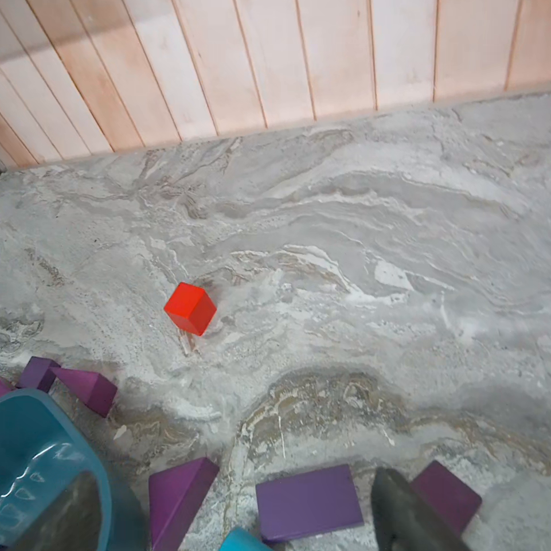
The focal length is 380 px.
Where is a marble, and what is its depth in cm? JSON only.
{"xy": [509, 286], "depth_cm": 28.1}
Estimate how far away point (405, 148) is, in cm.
40.2
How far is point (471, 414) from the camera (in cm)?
24.2
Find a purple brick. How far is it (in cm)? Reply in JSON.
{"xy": [306, 503], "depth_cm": 23.2}
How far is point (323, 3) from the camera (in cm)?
41.6
